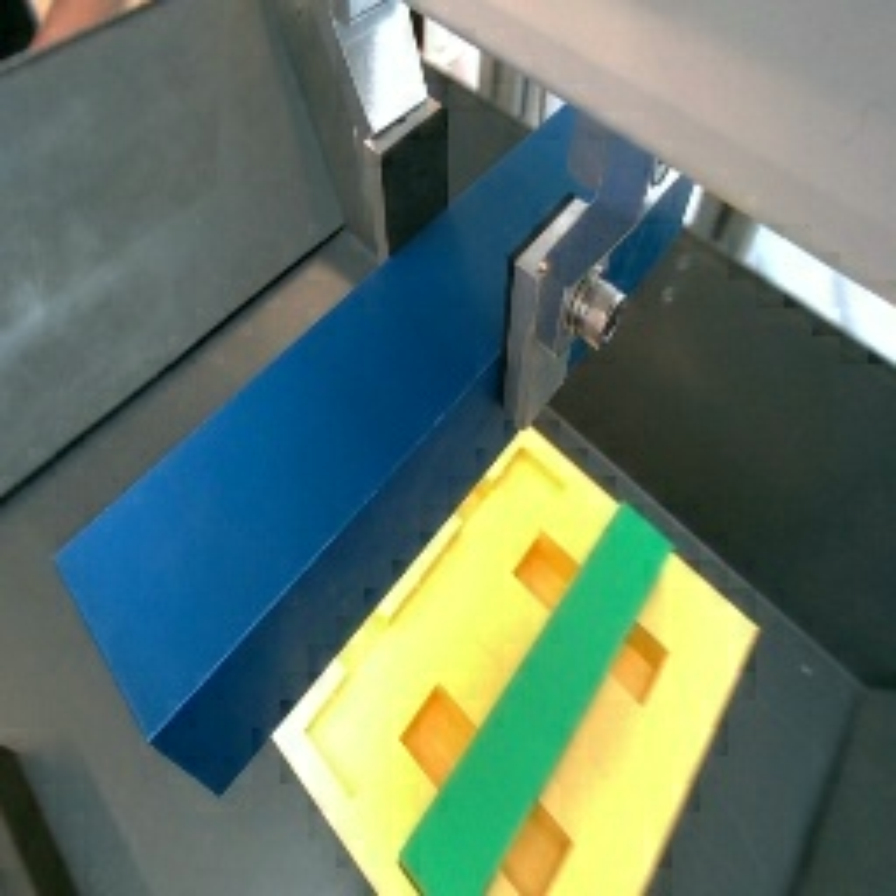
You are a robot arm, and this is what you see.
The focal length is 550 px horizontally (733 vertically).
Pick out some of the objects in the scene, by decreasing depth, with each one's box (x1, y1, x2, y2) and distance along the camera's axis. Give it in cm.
- yellow plastic tray: [273, 430, 756, 896]; 30.9 cm
- green rectangular block: [399, 508, 672, 896]; 25.5 cm

